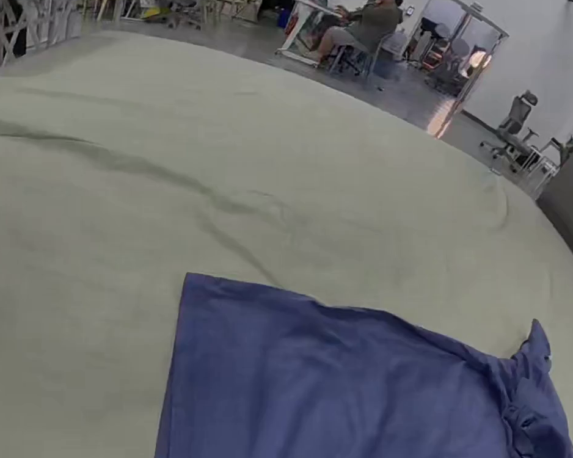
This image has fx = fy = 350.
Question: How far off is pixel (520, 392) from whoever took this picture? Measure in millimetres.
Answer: 378 mm

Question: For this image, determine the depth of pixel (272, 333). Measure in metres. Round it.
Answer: 0.34 m

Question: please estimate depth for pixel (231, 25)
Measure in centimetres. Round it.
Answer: 491 cm

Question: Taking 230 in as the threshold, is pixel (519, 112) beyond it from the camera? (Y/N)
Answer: N

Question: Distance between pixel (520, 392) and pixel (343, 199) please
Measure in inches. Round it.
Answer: 16 in

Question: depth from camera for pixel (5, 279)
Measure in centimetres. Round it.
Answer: 28 cm

